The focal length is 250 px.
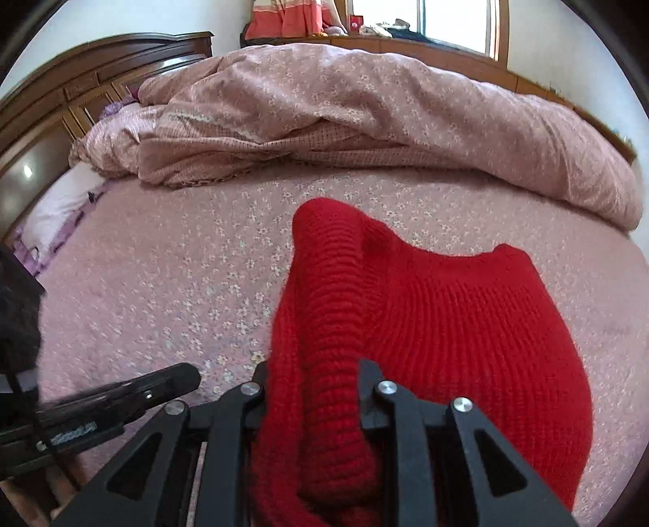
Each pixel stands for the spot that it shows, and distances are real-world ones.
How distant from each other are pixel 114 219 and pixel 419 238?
0.500 m

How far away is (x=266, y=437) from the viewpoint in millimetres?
68

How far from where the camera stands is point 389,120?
10.02 inches

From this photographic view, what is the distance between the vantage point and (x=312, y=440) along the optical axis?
0.069 metres

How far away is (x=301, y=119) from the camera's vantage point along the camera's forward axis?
272 millimetres

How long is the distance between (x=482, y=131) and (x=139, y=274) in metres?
0.488

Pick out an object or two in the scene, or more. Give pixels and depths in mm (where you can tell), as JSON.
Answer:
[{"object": "red knit sweater", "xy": [467, 324]}, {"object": "rumpled pink duvet", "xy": [365, 122], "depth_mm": 262}, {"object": "floral bed sheet", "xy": [162, 284], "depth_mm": 242}, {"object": "dark wooden headboard", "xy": [80, 89]}, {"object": "pillow", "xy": [60, 203]}]

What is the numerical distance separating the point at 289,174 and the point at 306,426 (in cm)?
33.8

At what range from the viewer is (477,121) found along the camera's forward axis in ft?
0.755

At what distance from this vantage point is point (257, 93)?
0.897ft

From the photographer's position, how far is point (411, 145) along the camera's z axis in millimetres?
274

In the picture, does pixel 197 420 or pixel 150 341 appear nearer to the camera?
pixel 197 420

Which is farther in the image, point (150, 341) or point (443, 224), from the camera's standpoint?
point (443, 224)

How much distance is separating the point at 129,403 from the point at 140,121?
655mm

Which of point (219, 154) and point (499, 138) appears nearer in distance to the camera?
point (499, 138)

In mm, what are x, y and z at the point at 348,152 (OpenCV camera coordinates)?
(49, -173, 310)

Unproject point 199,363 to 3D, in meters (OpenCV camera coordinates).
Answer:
(-0.096, 0.072, 0.186)

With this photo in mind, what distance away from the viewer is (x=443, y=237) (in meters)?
0.245
